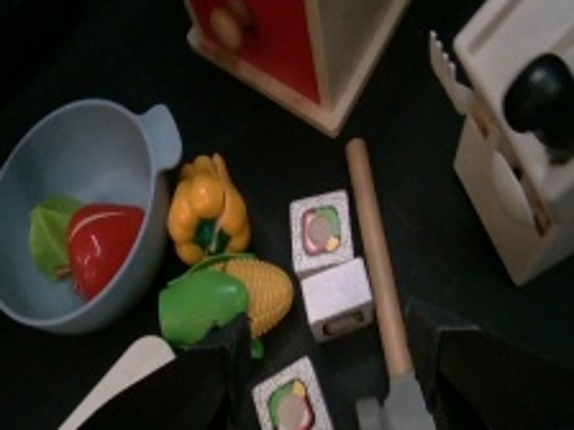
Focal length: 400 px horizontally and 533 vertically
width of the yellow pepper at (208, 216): 1.9 inches
